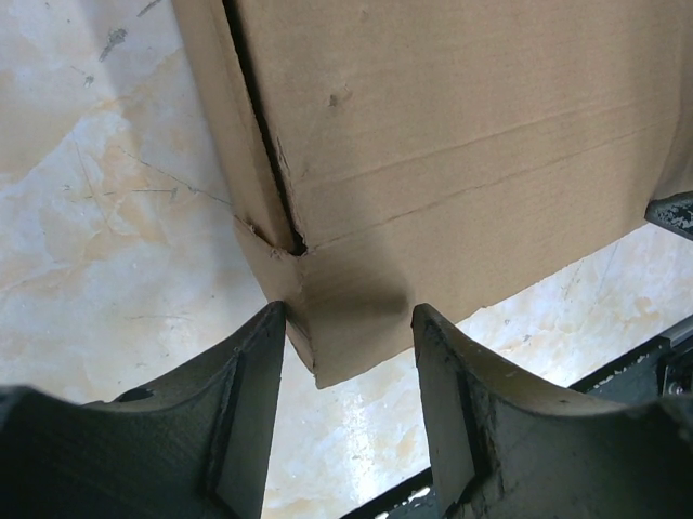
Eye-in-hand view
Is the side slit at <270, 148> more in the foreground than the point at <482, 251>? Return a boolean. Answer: True
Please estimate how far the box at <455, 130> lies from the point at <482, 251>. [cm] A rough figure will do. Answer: 5 cm.
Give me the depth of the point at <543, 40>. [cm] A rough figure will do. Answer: 16 cm.
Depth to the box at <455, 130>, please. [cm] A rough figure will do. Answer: 15 cm.
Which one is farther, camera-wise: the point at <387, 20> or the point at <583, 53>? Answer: The point at <583, 53>.
